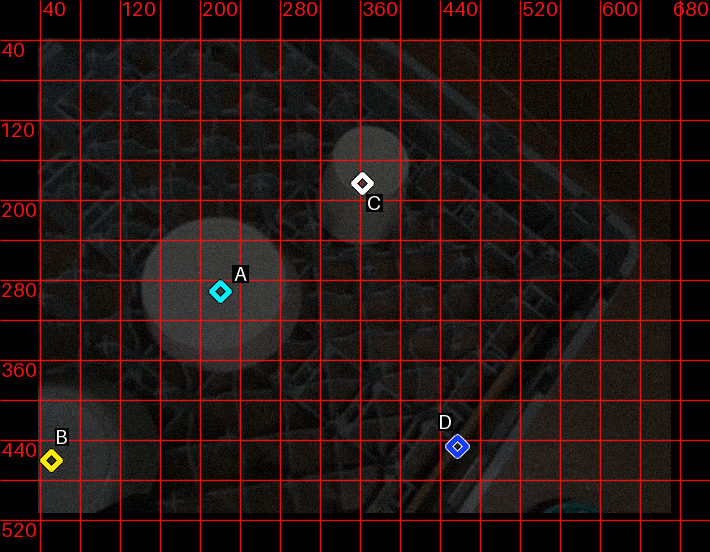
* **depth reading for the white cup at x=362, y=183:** 41.7cm
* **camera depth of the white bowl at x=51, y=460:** 35.0cm
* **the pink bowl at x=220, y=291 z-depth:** 39.9cm
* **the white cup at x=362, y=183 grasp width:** 6.3cm
